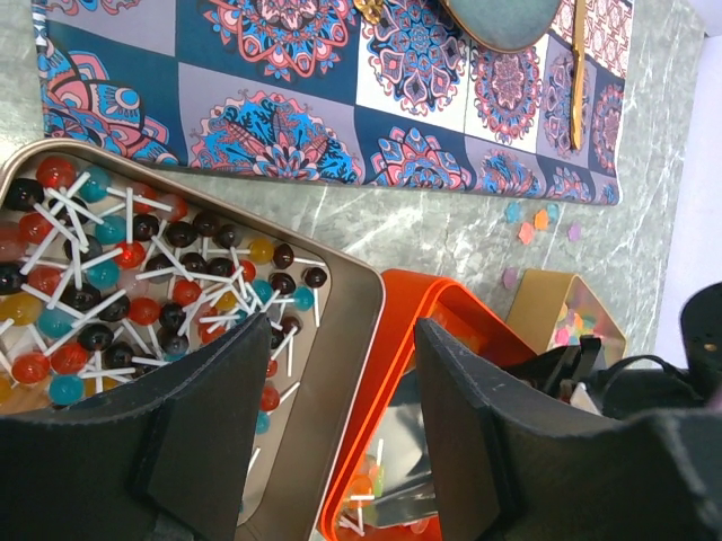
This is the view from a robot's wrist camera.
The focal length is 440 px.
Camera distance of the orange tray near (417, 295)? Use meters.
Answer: 0.287 m.
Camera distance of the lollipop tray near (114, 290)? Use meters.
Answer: 0.212 m.
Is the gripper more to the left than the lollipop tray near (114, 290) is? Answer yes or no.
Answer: No.
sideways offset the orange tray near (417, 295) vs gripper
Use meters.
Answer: 0.043 m right.
